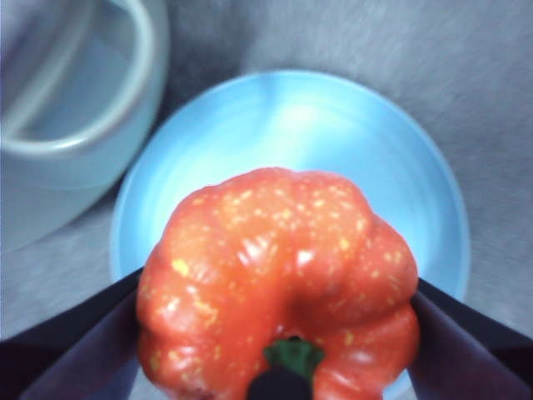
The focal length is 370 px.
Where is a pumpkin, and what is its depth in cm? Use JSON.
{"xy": [278, 283], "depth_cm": 8.7}
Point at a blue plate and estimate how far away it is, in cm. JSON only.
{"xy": [383, 142], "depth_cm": 23.5}
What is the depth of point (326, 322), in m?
0.090
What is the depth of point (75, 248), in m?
0.245
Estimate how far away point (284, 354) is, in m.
0.079
